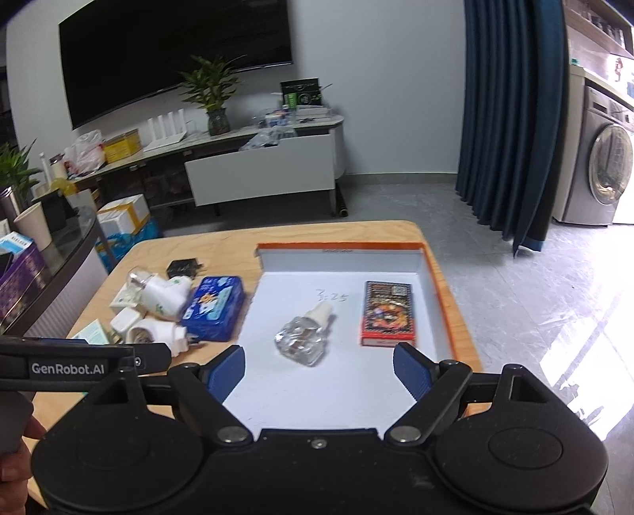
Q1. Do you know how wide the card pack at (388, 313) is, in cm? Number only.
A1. 5.5

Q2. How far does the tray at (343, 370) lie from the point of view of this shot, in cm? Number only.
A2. 28.2

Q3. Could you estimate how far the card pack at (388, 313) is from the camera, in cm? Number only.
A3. 31.0

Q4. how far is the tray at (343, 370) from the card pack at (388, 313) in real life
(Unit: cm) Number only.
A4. 7.9

